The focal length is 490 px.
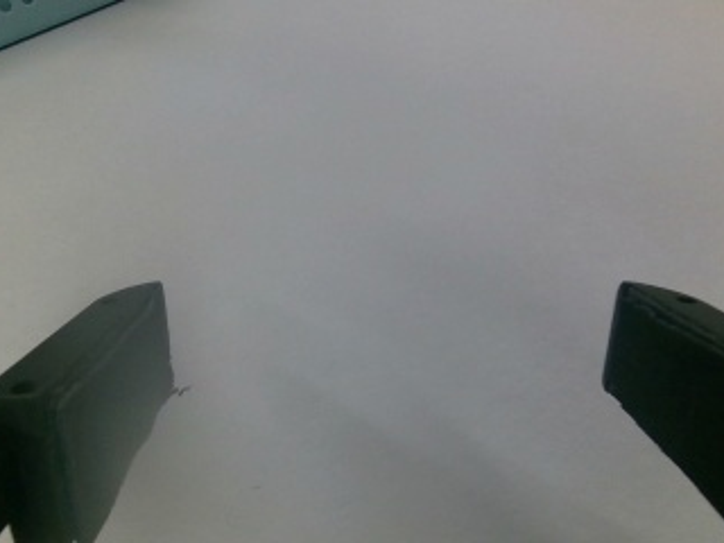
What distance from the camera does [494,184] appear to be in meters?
0.21

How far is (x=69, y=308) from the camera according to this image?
0.17 m

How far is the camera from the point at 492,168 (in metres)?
0.21

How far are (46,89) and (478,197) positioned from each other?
0.820 feet

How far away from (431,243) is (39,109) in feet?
0.74

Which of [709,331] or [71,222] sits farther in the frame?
[71,222]

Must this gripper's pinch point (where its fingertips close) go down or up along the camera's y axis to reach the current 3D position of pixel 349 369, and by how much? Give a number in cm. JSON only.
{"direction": "down", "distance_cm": 2.4}

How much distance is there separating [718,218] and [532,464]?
0.424ft

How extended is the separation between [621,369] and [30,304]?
7.33 inches

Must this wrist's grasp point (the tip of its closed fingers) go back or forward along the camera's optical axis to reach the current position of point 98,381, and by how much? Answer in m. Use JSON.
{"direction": "back", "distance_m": 0.048}

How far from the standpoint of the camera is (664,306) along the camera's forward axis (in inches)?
3.28

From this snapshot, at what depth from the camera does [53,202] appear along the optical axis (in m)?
0.21

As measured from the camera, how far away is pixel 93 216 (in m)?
0.20

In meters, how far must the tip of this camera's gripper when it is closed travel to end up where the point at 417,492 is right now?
0.06

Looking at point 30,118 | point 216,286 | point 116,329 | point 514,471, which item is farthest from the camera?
point 30,118

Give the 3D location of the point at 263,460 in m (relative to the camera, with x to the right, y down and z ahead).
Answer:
(-0.027, 0.053, 0.136)

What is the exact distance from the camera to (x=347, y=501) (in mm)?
129

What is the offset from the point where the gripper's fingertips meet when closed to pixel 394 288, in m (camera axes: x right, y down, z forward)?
(0.007, 0.000, 0.061)

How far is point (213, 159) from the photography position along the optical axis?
22.4cm

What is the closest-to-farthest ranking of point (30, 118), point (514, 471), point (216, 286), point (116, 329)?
1. point (116, 329)
2. point (514, 471)
3. point (216, 286)
4. point (30, 118)

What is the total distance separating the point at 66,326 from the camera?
73 mm

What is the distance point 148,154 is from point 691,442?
229mm

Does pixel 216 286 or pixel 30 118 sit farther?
pixel 30 118

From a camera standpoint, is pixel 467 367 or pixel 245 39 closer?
pixel 467 367

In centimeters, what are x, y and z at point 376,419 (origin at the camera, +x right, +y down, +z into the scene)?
(0.4, 4.3, 14.3)

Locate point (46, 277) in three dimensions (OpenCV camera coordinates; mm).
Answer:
(-120, 2, 181)

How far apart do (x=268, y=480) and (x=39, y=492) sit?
0.271 feet
